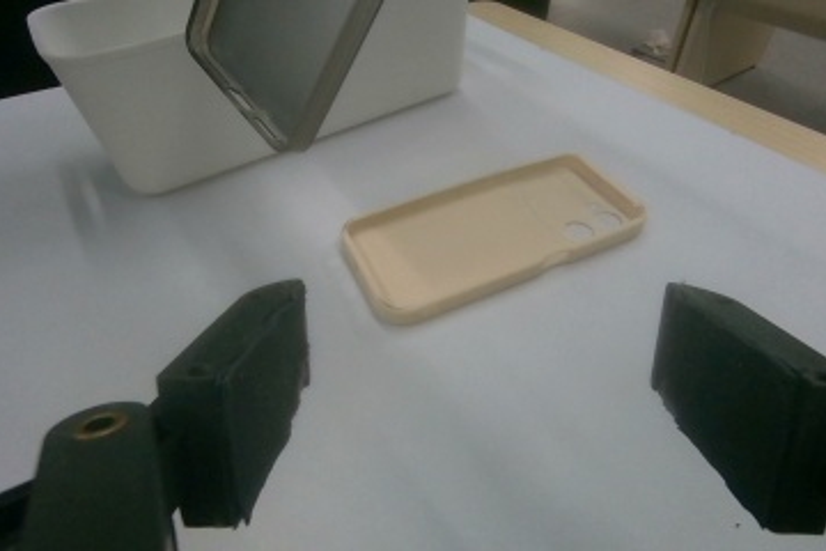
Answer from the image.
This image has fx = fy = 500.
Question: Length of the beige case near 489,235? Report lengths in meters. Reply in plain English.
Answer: In the real world, the longest dimension of the beige case near 489,235 is about 0.171m.

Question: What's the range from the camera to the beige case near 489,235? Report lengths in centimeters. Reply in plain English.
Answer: In this image, the depth of the beige case near 489,235 is roughly 29.2cm.

